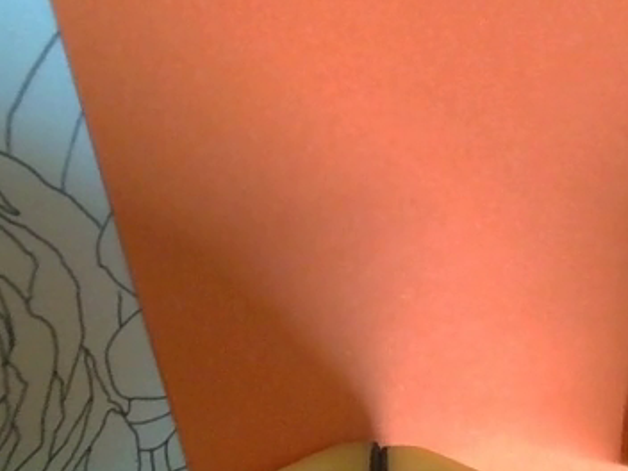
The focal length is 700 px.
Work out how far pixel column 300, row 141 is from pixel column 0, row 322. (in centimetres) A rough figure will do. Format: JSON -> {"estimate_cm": 3}
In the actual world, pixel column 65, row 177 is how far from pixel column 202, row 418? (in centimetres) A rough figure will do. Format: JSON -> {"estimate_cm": 3}
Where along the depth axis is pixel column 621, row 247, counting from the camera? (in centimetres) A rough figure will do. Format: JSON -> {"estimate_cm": 10}
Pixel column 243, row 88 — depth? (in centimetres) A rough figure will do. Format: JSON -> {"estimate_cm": 7}
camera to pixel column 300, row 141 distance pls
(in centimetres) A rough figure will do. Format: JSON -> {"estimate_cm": 7}
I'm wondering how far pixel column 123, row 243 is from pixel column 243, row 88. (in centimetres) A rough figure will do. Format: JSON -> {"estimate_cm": 2}
